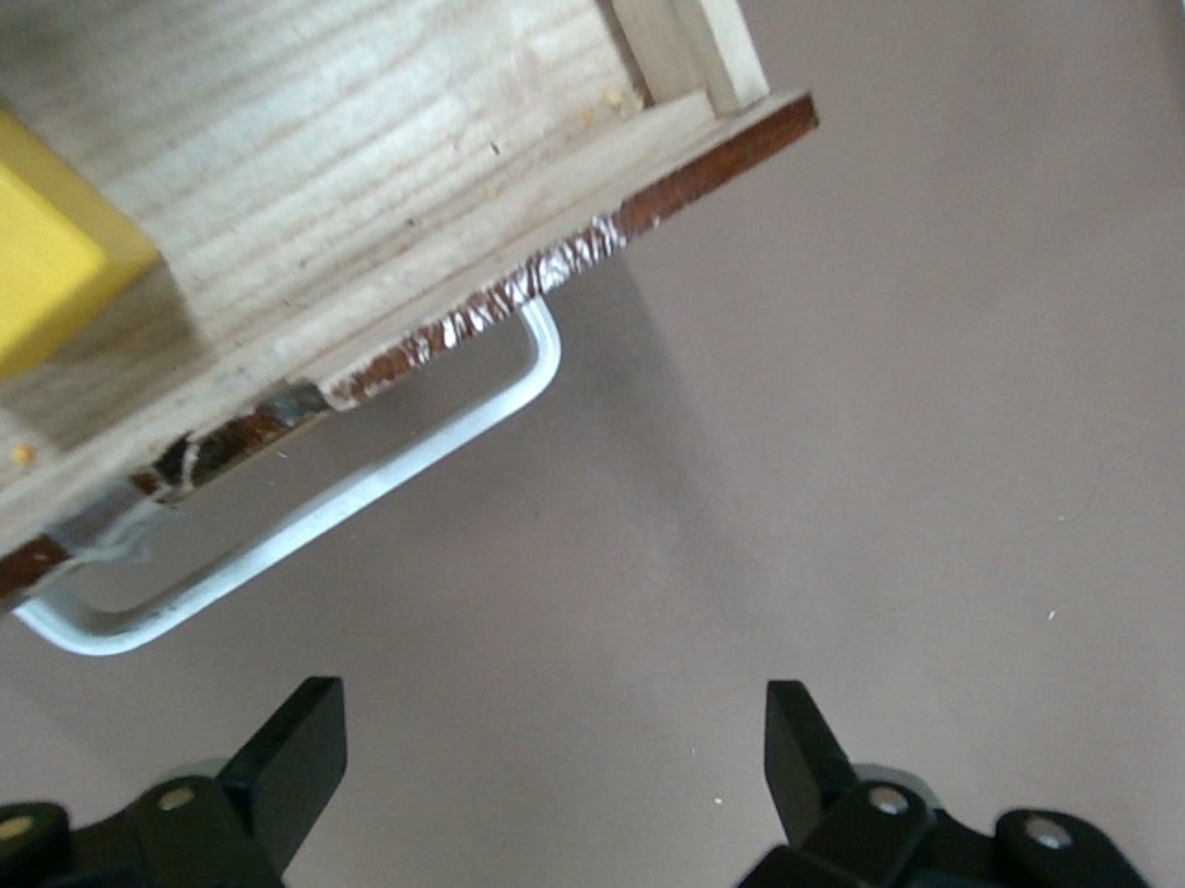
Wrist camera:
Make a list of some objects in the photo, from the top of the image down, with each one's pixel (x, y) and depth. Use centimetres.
wooden drawer: [336, 197], 21.2 cm
yellow block: [65, 252], 15.6 cm

